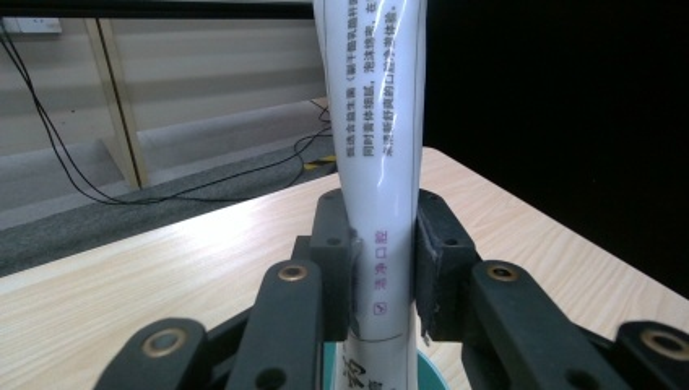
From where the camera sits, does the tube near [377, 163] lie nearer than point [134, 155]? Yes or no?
yes
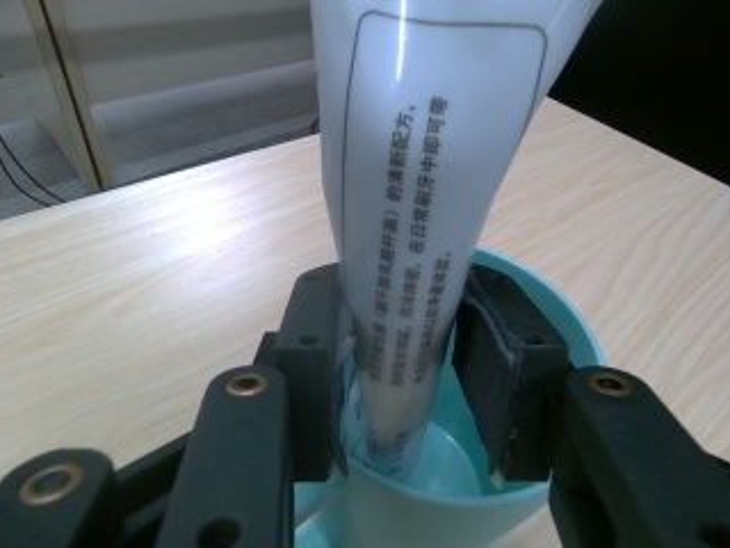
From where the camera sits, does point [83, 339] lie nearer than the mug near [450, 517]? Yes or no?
no
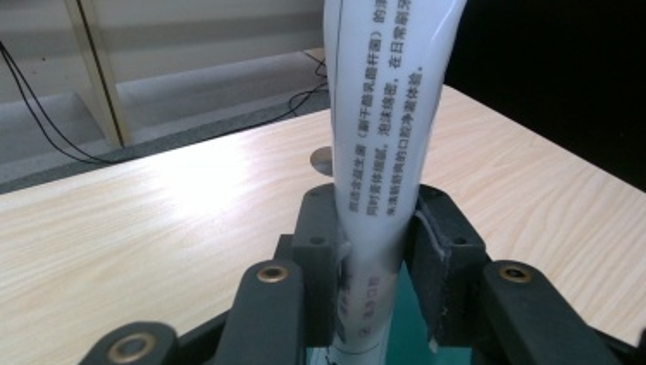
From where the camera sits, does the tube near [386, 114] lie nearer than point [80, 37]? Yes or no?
yes
